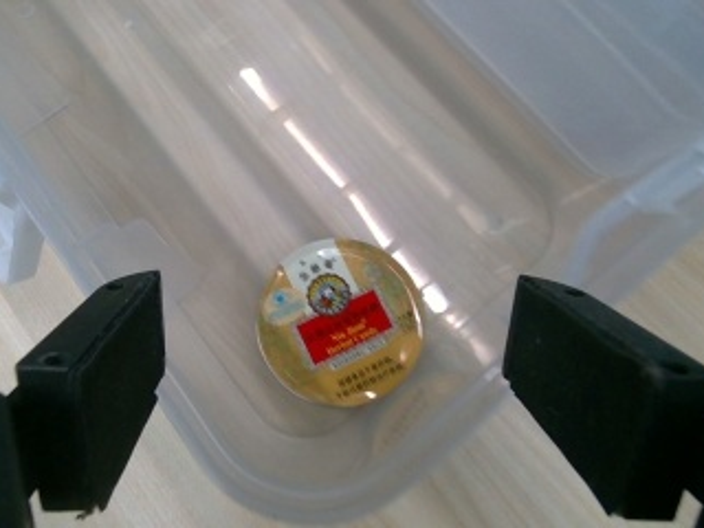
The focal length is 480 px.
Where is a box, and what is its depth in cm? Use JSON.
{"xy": [179, 137], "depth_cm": 24.8}
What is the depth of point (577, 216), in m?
0.239
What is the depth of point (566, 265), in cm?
23.3
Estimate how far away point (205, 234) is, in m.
0.236
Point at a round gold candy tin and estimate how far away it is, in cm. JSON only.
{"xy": [337, 324], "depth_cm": 19.8}
